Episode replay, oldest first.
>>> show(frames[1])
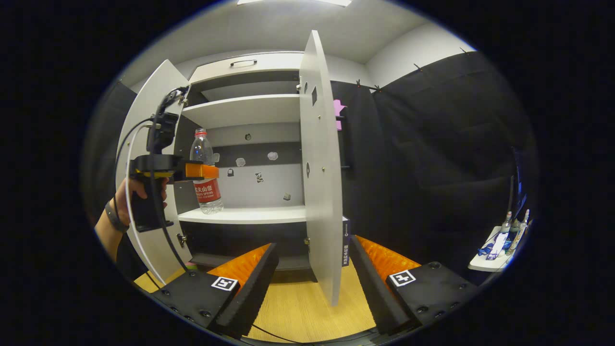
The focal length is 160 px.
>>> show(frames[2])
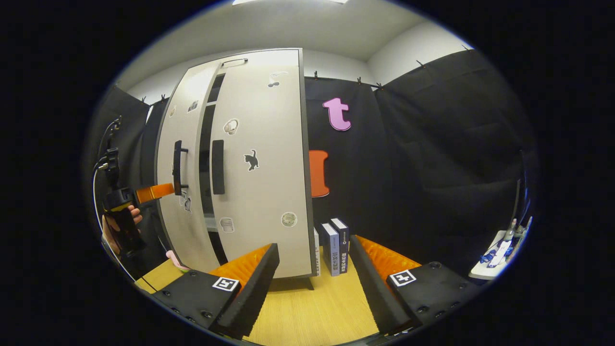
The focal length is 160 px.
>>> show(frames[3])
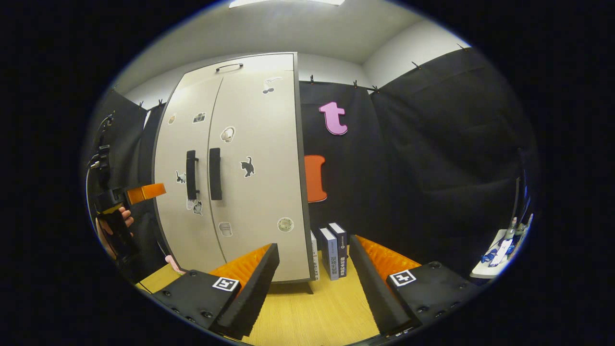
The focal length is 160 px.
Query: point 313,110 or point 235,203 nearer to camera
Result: point 235,203
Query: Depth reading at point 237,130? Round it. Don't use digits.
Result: forty centimetres
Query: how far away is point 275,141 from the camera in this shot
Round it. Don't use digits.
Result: forty-two centimetres
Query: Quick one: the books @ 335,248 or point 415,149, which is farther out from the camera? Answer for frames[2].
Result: point 415,149
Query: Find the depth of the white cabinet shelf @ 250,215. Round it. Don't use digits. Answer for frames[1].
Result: fifty-five centimetres
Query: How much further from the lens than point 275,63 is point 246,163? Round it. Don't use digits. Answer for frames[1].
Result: twenty-nine centimetres
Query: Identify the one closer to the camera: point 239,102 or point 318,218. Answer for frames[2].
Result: point 239,102
